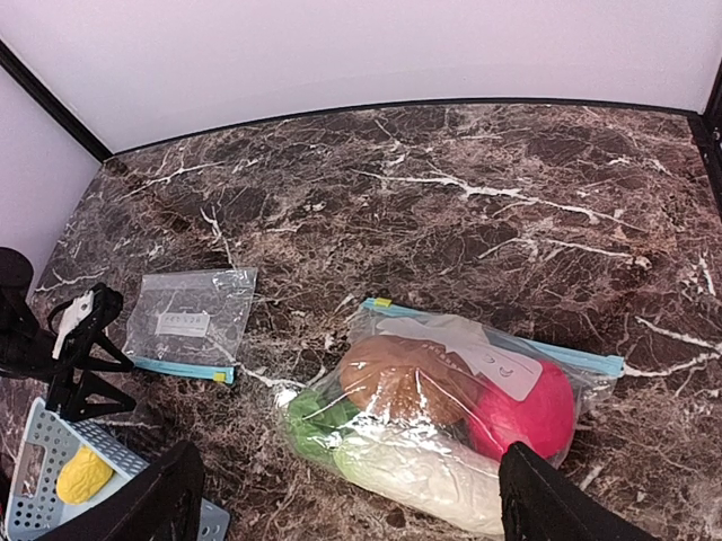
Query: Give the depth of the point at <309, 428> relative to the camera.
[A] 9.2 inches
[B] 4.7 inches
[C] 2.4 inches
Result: [A] 9.2 inches
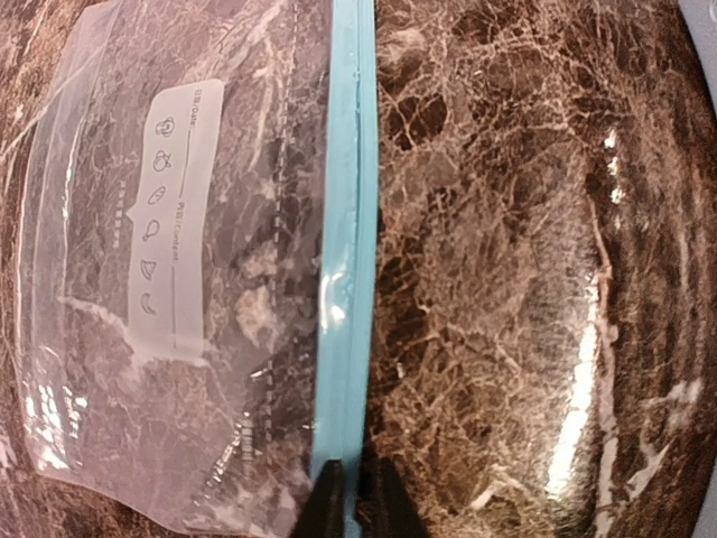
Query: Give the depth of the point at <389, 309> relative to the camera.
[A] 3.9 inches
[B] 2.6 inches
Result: [A] 3.9 inches
